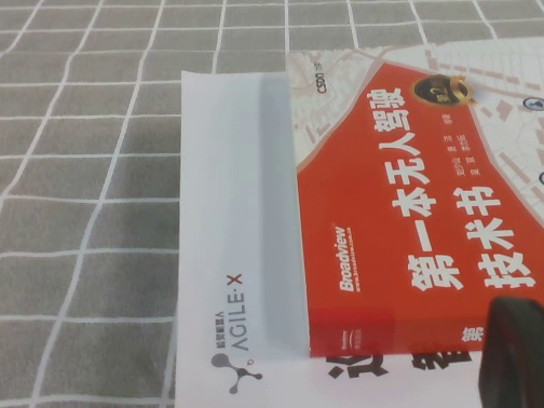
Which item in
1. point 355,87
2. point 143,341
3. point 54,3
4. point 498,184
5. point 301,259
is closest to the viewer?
point 301,259

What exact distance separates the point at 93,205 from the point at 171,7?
223 millimetres

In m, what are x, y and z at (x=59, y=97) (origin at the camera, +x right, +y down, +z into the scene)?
(-0.129, -0.065, 0.402)

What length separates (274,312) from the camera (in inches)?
8.67

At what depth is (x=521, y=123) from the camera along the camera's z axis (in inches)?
10.60

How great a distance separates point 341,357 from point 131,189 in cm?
16.8

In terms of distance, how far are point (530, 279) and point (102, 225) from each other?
196 mm

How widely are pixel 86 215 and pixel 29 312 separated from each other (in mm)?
60

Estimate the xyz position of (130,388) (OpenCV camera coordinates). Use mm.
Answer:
(-53, 69, 247)

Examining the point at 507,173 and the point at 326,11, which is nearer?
the point at 507,173

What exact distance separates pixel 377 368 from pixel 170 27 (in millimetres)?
336

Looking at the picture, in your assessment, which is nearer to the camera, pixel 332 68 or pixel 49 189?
pixel 332 68

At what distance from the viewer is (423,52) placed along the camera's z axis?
31.1 centimetres

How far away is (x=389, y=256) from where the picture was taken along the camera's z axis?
215 millimetres

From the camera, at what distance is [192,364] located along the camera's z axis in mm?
207

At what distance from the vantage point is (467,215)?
22.8 cm

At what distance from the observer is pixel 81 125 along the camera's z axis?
1.243ft

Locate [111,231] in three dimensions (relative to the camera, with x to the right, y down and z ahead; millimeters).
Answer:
(-76, 13, 311)

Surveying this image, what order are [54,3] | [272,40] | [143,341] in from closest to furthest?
[143,341] < [272,40] < [54,3]

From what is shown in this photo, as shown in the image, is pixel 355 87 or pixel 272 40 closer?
pixel 355 87

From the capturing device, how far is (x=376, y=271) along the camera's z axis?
211 mm

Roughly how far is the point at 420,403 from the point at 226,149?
14.2 cm

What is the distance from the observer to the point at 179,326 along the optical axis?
0.218 metres
